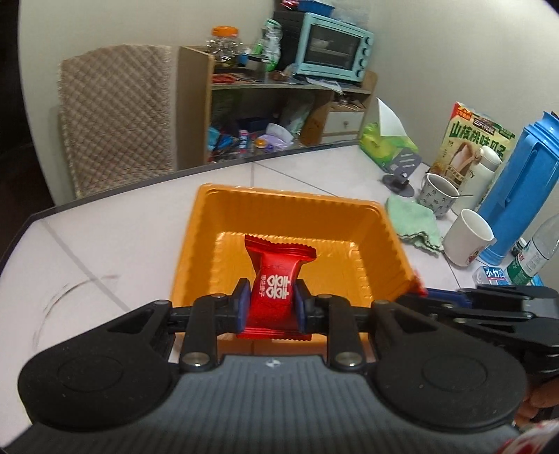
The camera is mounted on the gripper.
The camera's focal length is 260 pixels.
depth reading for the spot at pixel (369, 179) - 57.4 cm
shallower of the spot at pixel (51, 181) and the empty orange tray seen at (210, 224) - the empty orange tray seen at (210, 224)
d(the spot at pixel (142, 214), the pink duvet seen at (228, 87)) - not in this picture
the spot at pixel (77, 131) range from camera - 70.9 cm
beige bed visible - no
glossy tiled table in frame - yes
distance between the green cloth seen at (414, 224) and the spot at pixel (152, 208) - 46.2 cm
